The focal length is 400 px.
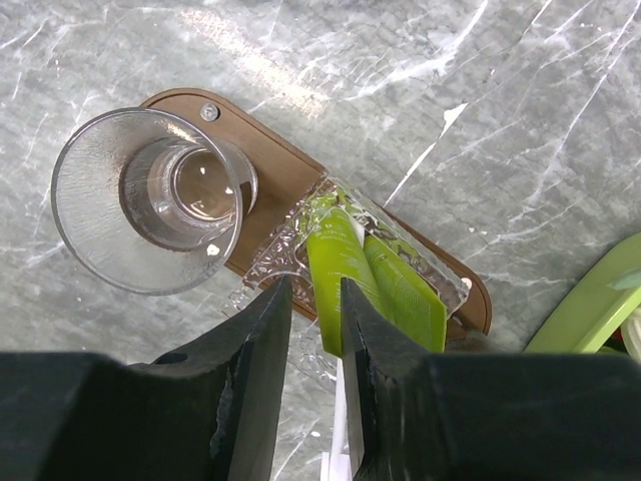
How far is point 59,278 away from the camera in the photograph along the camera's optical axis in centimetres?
31.8

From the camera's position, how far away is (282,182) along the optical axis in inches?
11.13

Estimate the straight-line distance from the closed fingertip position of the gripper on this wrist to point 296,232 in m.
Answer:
0.067

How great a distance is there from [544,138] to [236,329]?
299mm

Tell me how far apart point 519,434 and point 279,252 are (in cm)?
18.4

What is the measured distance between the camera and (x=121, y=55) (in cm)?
28.3

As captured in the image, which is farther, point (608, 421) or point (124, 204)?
point (124, 204)

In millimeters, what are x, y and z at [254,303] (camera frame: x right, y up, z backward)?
(-21, -19, -115)

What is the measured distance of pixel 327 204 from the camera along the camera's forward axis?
213mm

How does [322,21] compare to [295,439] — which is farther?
[295,439]

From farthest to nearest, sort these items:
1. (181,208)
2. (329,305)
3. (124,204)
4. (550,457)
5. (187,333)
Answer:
1. (187,333)
2. (181,208)
3. (124,204)
4. (329,305)
5. (550,457)

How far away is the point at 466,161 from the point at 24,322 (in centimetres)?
38.4

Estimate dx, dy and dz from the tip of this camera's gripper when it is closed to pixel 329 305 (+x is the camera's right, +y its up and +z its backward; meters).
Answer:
(0.006, -0.006, 0.005)

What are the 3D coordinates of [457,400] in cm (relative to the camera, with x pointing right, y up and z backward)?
(1.0, -1.3, -3.1)

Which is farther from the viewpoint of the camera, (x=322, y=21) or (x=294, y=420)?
(x=294, y=420)

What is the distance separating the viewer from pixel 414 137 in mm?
301

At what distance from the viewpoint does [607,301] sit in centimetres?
26.6

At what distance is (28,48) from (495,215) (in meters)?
0.370

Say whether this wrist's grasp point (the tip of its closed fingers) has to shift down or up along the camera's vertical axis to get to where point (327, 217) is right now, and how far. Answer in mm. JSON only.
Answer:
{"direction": "up", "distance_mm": 29}

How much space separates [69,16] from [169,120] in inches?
7.53

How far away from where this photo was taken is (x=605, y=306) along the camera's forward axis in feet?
0.868

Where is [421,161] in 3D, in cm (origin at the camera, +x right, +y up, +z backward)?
(7.2, 5.9, -30.5)

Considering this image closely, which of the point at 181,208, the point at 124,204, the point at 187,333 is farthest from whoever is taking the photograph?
the point at 187,333

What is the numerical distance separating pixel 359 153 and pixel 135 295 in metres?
0.214

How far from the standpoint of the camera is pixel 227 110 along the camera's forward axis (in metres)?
0.269

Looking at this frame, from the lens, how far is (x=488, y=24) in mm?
284

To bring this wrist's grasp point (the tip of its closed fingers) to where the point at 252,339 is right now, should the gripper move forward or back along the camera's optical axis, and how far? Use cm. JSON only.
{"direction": "back", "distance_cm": 6.2}
